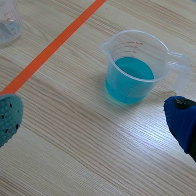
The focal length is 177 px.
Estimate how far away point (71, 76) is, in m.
0.316
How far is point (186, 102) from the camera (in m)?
0.097
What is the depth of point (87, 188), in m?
0.242
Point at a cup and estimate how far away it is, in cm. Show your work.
Pixel: (136, 67)
Edge pixels: (139, 31), (151, 89)
Size in pixels = √((151 - 139)² + (89 - 31)²) = 59 px
Actual size ≈ 9.0 cm
Distance from the camera = focal length × actual size / size in pixels = 177 × 9.0 / 59 = 27.0 cm
